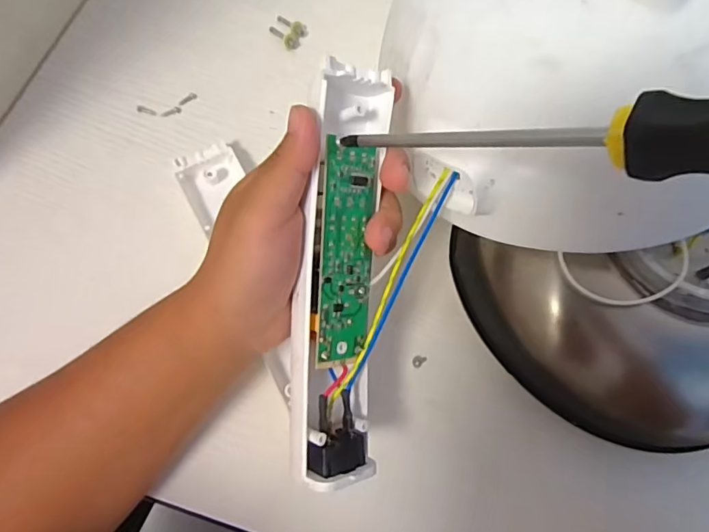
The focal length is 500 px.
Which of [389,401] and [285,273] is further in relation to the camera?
[389,401]

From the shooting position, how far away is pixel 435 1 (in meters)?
0.245

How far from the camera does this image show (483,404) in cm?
31.7

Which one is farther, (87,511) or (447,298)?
(447,298)

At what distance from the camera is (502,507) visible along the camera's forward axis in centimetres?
29.7

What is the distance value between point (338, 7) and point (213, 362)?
0.325m

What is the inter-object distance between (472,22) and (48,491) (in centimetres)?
28.5

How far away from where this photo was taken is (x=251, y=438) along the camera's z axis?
0.291 metres

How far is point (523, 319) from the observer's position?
315 mm

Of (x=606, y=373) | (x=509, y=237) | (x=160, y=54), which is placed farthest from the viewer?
(x=160, y=54)

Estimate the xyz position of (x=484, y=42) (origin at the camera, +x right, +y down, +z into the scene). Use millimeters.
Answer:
(58, -101, 226)

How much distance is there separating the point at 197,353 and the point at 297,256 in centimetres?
6.2

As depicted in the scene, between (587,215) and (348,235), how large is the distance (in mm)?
120

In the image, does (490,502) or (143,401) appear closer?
(143,401)

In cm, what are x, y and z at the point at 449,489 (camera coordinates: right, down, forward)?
(5.6, 13.3, 29.9)

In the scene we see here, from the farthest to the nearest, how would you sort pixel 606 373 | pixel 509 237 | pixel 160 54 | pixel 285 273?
pixel 160 54
pixel 606 373
pixel 509 237
pixel 285 273

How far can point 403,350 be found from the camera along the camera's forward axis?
323 mm

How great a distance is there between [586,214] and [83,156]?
12.85 inches

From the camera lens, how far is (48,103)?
0.368m

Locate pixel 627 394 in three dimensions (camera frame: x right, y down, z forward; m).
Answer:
(0.165, 0.078, 0.304)

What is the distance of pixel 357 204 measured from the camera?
0.236m

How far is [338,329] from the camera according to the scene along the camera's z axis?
0.241m

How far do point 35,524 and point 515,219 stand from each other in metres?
0.271
